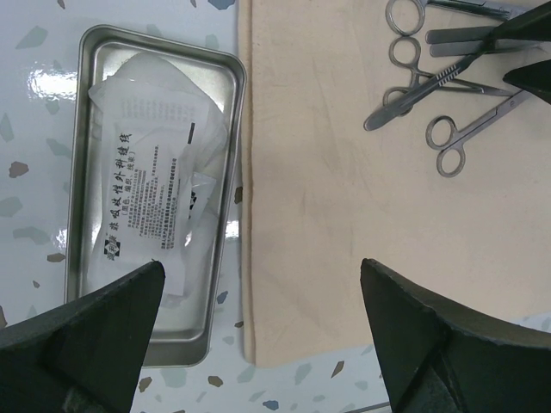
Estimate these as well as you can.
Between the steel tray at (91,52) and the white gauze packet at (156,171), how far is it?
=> 7.5 centimetres or so.
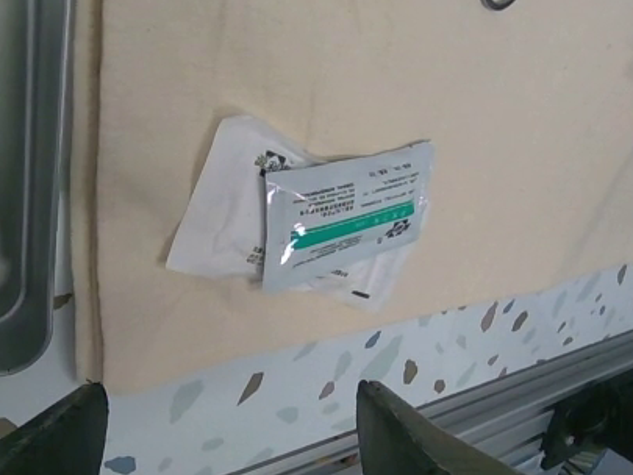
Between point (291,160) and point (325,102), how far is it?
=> 2.5 centimetres or so.
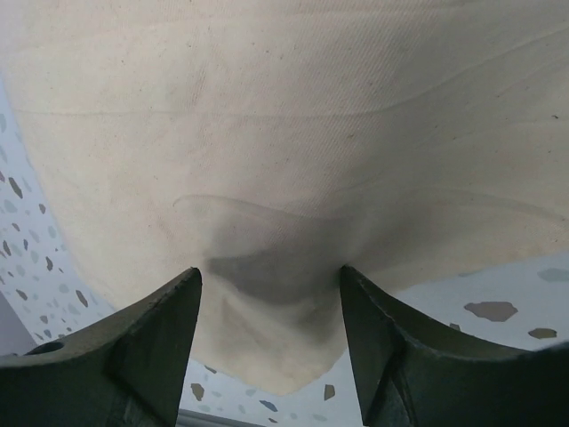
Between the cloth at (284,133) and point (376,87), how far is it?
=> 3.8 centimetres or so.
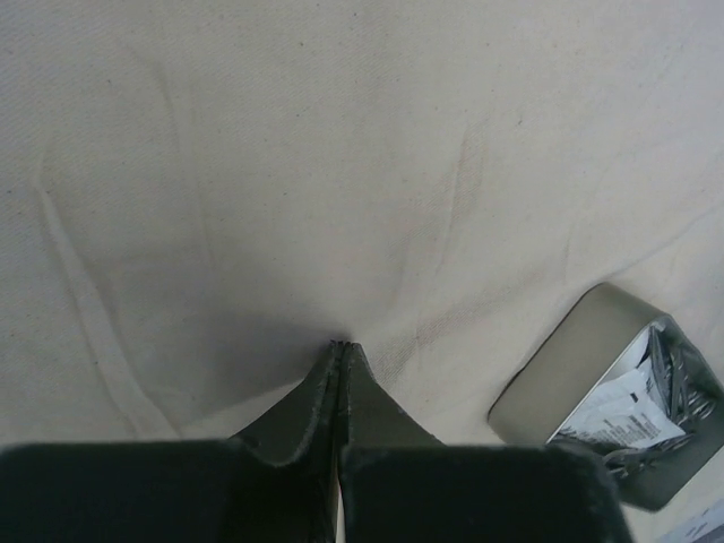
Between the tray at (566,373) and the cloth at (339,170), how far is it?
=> 12.5 centimetres or so.
